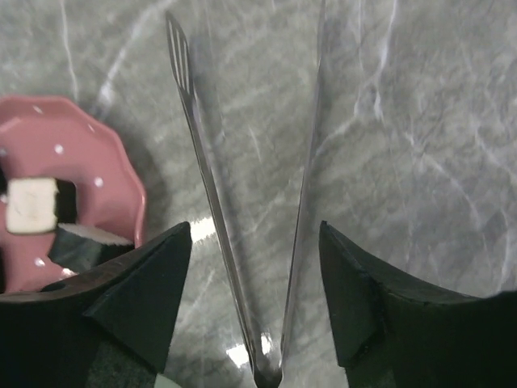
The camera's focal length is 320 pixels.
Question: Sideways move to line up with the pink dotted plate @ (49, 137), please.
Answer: 6.6 in left.

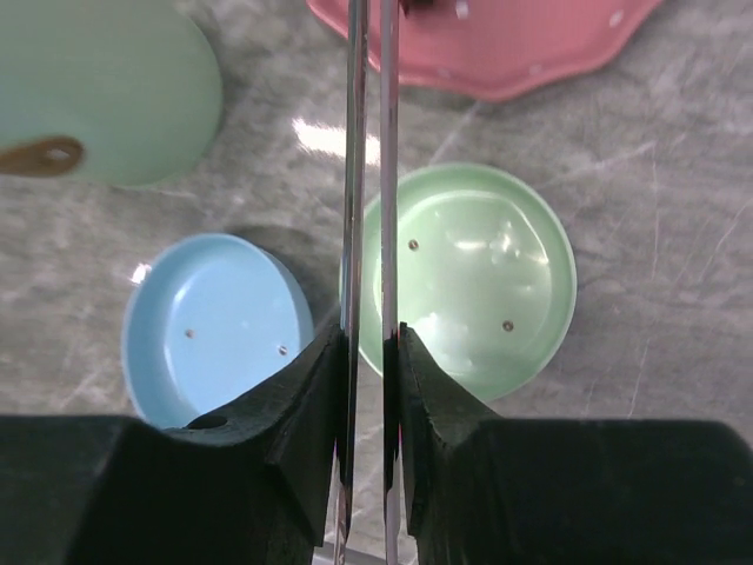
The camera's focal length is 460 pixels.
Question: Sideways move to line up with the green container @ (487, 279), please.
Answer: 2.2 in right.

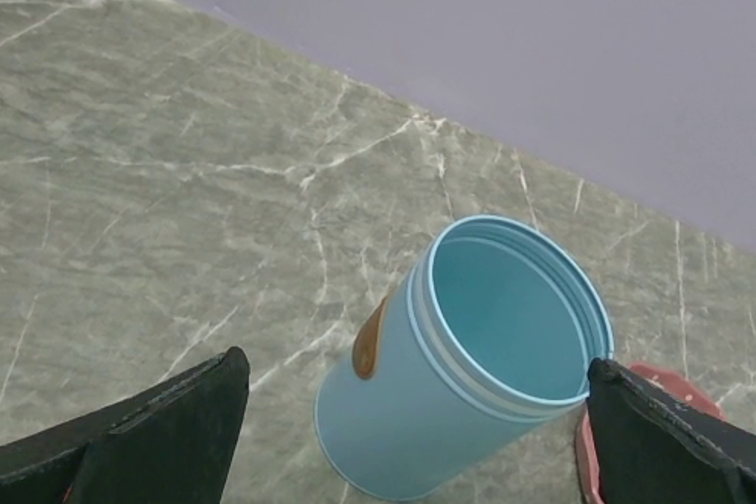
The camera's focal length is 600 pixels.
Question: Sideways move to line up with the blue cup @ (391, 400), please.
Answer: 0.7 in left.

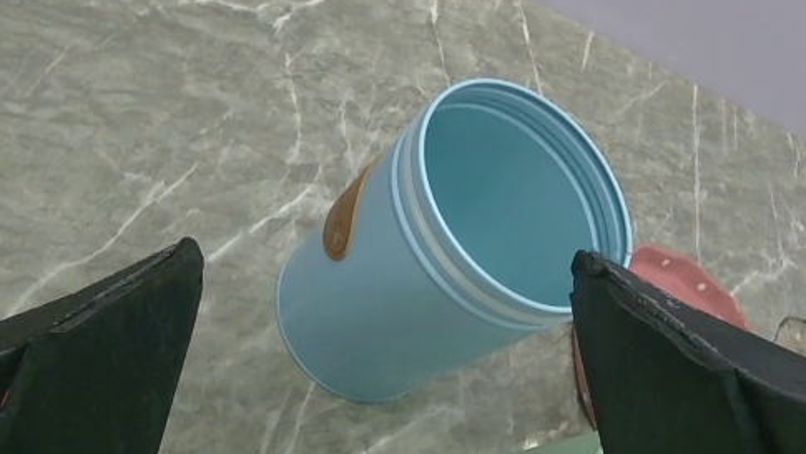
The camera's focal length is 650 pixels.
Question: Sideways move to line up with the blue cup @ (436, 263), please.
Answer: 0.6 in right.

